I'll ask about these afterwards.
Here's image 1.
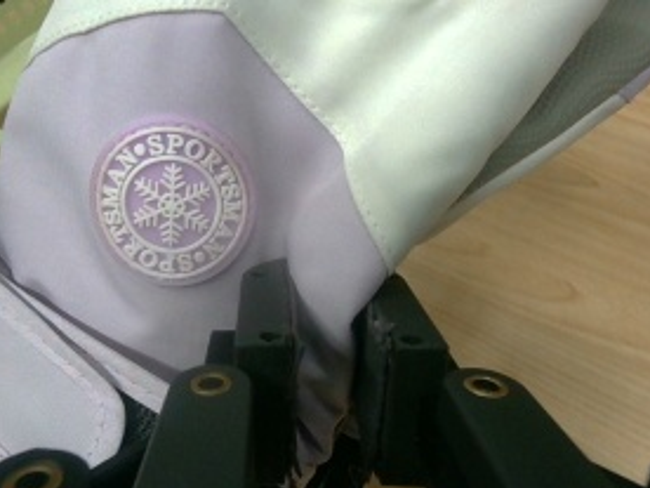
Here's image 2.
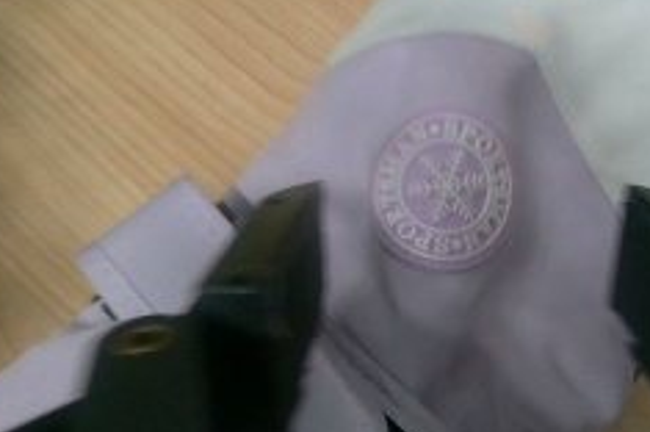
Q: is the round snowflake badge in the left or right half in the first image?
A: Left
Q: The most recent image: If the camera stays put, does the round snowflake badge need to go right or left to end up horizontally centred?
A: Left
